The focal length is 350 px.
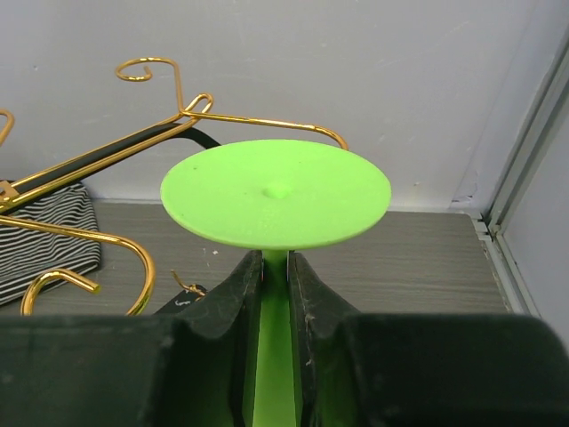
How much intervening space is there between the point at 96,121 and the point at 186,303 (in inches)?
13.30

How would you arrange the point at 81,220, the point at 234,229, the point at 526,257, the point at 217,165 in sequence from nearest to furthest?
the point at 234,229
the point at 217,165
the point at 526,257
the point at 81,220

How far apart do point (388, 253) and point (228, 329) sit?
47.3 centimetres

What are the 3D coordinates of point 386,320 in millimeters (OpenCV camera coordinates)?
(11, 10, 34)

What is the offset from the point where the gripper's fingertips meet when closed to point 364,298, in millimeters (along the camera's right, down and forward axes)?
(113, 87, 304)

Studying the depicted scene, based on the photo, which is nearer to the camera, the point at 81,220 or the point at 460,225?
the point at 460,225

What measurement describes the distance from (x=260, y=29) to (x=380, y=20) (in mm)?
147

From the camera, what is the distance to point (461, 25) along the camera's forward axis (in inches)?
15.95

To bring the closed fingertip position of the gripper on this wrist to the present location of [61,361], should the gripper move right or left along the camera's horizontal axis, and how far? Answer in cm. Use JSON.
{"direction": "left", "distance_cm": 1.8}

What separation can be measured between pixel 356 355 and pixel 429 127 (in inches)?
20.63

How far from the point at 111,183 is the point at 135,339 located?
0.682 meters

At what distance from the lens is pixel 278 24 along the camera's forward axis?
429mm

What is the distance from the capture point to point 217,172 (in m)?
0.120

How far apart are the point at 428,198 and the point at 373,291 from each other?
21.5 centimetres

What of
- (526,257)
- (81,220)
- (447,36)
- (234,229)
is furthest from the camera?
(81,220)

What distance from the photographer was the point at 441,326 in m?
0.034

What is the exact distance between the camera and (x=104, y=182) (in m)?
0.643

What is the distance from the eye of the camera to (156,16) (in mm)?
441

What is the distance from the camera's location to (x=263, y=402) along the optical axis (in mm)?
128

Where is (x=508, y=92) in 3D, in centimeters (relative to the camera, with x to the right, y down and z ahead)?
(29.7, -16.3, 45.0)

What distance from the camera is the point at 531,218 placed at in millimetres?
496

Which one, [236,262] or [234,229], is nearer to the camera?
[234,229]

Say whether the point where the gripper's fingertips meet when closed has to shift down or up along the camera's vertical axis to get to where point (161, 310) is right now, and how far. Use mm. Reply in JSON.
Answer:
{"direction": "down", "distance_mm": 101}

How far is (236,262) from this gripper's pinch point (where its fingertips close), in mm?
370

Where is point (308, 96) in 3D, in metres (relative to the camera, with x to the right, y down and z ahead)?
(0.041, -0.169, 0.486)

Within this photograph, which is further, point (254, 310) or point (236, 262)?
point (236, 262)

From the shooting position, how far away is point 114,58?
0.484m
